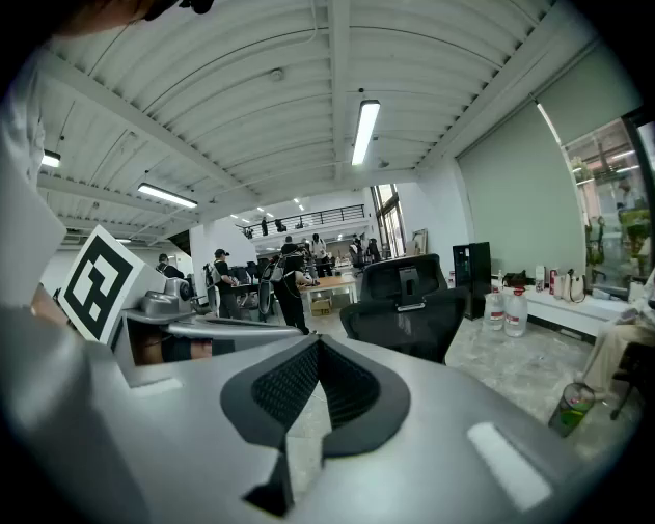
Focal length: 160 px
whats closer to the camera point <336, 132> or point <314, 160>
Point <336, 132>.
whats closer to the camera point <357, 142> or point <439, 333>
Point <439, 333>.
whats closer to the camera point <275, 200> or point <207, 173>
Point <207, 173>.
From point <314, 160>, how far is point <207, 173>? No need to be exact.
175 cm.
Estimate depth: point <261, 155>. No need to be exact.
198 cm.
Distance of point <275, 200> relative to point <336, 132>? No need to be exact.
203 cm.
